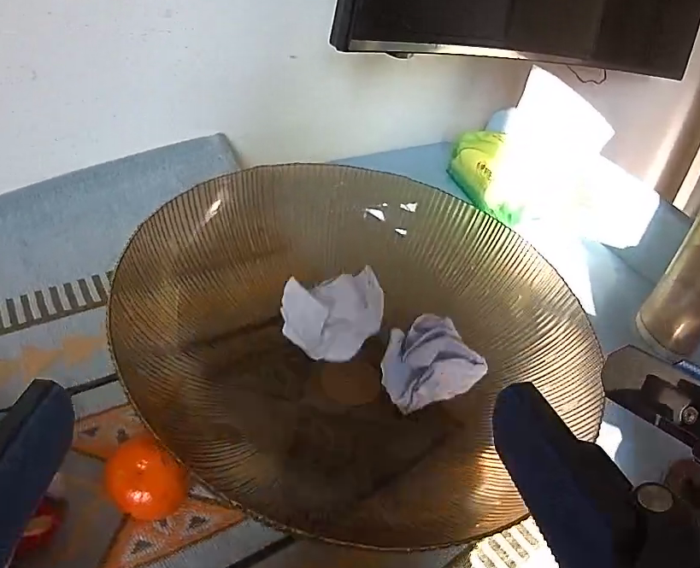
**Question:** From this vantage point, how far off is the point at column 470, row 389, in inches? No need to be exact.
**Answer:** 13 in from the camera.

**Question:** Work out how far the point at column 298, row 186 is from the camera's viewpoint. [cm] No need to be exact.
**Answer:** About 36 cm.

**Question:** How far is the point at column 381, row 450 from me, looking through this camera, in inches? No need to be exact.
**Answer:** About 11 in.

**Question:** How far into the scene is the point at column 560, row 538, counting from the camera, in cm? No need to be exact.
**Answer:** 8 cm.

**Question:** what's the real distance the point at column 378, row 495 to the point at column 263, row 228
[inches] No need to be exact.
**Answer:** I get 7 in.

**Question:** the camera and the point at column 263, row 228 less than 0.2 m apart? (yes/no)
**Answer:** no

